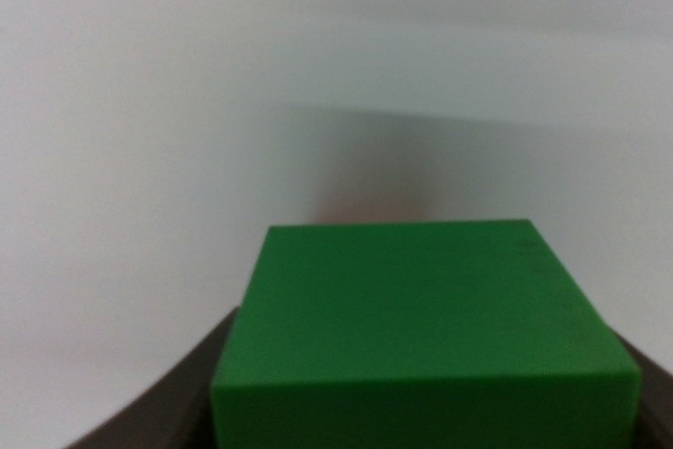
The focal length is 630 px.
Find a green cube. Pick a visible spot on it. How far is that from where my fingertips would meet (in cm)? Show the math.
Where the fingertips would meet: pixel (412, 377), depth ≈ 11.9 cm
Green cube: pixel (425, 337), depth ≈ 9.5 cm
Forward = object depth − fingertip depth = 9.5 − 11.9 = -2.4 cm
Right of the fingertips ≈ 0.0 cm
Down from the fingertips ≈ -1.2 cm
Total distance = √(forward² + right² + down²) = √((-2.4)² + 0.0² + (-1.2)²) = 2.7 cm
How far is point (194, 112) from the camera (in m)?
0.225
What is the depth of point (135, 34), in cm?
22.0
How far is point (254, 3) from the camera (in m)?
0.221
